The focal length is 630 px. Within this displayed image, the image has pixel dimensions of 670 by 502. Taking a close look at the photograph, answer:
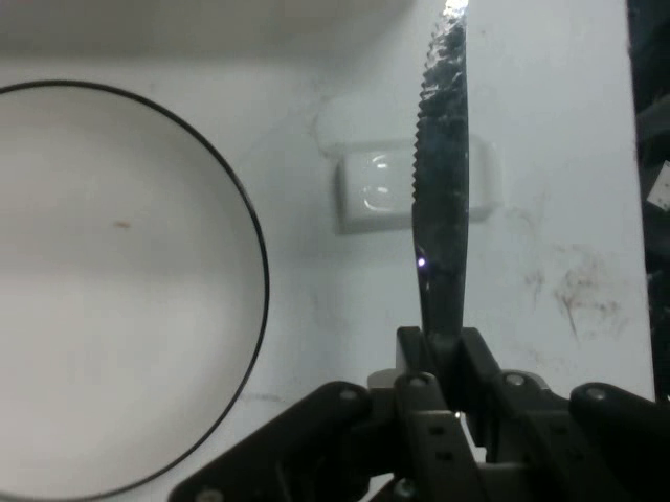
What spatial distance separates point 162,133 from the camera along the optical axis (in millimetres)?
295

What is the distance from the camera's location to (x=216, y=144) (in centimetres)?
30.0

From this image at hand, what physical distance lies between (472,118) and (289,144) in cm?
8.9

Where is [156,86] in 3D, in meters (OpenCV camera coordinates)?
(-0.085, -0.078, 0.301)

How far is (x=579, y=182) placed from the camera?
1.002 ft

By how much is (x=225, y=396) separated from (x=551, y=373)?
0.493 ft

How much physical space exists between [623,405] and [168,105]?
24.2 cm

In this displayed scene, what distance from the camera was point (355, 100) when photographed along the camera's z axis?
0.998 ft

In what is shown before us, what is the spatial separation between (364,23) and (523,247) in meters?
0.13

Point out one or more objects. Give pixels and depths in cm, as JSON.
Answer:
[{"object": "plate", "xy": [116, 294], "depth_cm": 29.2}]

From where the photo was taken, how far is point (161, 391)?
28.7cm

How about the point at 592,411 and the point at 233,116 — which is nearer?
the point at 592,411

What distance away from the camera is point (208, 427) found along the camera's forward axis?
27.4 centimetres

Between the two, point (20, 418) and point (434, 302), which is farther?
point (20, 418)

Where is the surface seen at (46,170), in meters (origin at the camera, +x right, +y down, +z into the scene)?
(-0.133, -0.037, 0.293)

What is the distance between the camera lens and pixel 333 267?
298mm

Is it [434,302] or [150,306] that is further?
[150,306]

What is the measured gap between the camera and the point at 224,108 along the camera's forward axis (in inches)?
11.87
